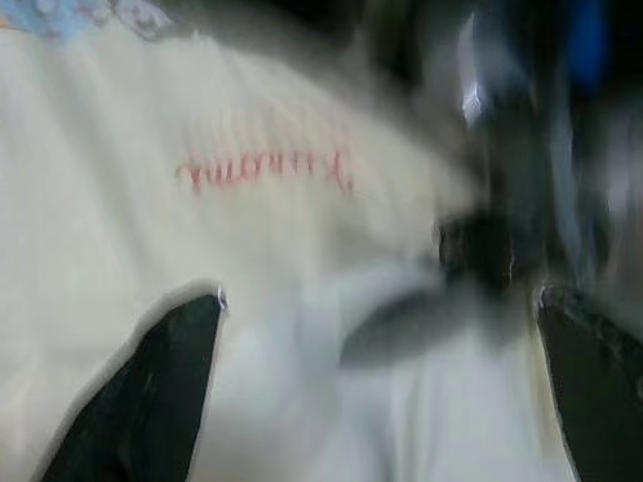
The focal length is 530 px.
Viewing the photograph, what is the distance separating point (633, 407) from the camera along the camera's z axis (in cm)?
7.2

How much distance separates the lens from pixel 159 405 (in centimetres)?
7.8

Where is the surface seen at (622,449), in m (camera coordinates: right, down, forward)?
(0.044, 0.031, 0.075)

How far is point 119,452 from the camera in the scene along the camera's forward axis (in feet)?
0.222

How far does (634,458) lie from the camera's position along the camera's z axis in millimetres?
72

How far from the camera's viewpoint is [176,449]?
83 mm

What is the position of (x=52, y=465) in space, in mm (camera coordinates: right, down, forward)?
(-33, 28, 65)

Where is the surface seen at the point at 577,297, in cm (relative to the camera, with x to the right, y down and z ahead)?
(4.9, 1.1, 9.9)

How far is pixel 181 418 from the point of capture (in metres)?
0.087

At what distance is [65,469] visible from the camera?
65 millimetres

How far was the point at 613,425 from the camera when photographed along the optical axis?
7.7cm

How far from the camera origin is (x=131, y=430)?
0.230 ft
